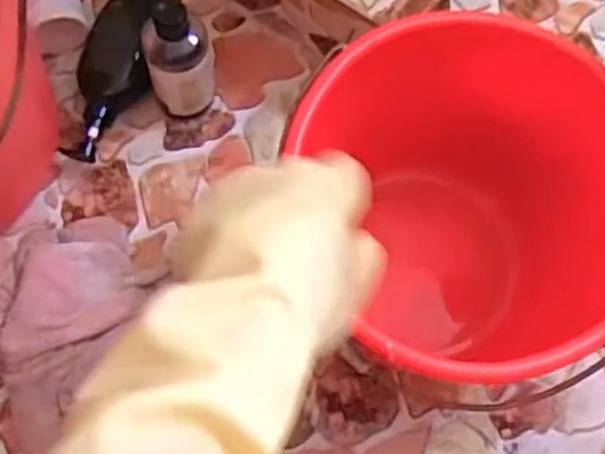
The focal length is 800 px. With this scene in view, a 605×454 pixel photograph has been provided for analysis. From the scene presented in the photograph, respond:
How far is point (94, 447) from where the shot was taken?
0.29 meters

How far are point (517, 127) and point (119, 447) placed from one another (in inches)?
19.29

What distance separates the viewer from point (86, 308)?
2.184 feet

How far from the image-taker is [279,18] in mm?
816

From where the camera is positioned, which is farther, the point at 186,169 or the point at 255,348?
the point at 186,169

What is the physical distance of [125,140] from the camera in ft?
2.60

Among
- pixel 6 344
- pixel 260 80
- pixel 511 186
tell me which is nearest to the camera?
pixel 6 344

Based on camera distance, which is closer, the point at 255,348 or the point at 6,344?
the point at 255,348

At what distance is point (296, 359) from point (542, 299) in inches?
18.78

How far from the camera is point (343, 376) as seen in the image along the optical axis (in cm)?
72.1

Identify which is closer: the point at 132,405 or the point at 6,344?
the point at 132,405

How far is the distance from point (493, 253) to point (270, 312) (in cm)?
45.6

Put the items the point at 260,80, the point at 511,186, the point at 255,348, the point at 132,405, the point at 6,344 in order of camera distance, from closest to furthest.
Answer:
the point at 132,405 → the point at 255,348 → the point at 6,344 → the point at 511,186 → the point at 260,80

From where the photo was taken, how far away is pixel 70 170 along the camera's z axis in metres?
0.78

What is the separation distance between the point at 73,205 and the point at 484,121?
0.39 metres

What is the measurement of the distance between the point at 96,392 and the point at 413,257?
490 mm

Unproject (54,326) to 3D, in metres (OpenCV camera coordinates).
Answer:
(-0.206, 0.083, 0.653)

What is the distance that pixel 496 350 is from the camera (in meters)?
0.80

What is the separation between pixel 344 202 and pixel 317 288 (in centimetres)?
5.6

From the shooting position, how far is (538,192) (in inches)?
28.29

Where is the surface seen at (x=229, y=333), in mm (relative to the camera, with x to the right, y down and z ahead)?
(-32, 46, 342)

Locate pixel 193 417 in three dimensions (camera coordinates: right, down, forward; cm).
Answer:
(-4.2, 7.4, 30.6)

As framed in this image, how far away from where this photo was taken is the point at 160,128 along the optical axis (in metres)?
0.80
